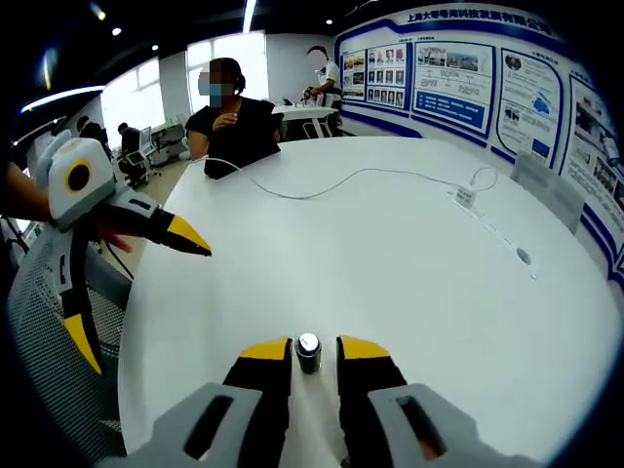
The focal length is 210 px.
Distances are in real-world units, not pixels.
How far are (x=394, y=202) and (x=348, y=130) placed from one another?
4.286 meters

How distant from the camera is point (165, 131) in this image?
301.1 cm

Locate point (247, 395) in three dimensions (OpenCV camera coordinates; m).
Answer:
(-0.022, 0.049, 0.050)

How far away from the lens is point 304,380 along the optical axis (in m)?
0.134

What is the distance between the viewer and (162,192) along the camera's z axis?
228.3 centimetres

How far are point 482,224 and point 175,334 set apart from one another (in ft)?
1.576

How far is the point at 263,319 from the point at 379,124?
355.3 cm

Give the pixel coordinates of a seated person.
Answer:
[229,121]

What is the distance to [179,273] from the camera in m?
0.217

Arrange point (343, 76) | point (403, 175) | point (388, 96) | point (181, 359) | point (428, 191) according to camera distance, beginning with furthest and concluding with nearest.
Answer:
point (343, 76)
point (388, 96)
point (403, 175)
point (428, 191)
point (181, 359)

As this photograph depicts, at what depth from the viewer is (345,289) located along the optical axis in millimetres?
203

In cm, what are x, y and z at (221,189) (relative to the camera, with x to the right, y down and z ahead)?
(-19.5, -10.8, 38.7)

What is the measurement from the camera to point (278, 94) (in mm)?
3496

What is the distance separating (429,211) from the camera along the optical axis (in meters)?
0.312

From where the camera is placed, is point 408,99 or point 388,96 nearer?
point 408,99

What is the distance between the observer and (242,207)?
1.074 ft

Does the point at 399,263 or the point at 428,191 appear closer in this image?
the point at 399,263

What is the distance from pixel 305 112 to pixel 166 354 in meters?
2.147
